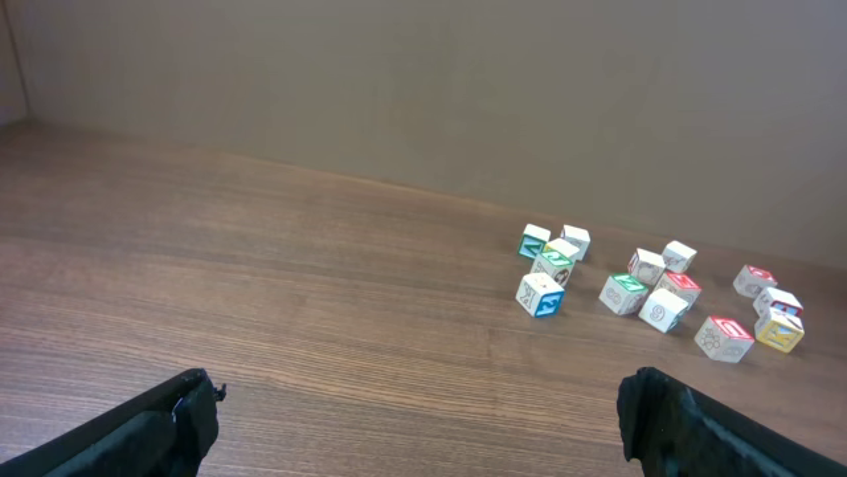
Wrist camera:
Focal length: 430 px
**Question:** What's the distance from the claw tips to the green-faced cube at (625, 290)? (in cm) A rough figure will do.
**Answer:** approx. 40 cm

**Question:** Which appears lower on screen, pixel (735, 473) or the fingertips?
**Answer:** pixel (735, 473)

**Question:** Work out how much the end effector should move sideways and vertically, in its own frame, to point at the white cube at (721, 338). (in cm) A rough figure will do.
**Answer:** 28 cm to the right; 19 cm down

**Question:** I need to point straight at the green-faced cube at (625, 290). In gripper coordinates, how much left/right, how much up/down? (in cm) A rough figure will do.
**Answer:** 21 cm to the right; 17 cm down

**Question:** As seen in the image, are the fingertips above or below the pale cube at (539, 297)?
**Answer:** below

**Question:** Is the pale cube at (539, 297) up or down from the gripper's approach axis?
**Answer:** down

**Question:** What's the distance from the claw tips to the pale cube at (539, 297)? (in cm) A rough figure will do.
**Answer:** approx. 33 cm

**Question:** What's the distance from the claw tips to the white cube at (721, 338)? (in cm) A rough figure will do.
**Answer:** approx. 42 cm

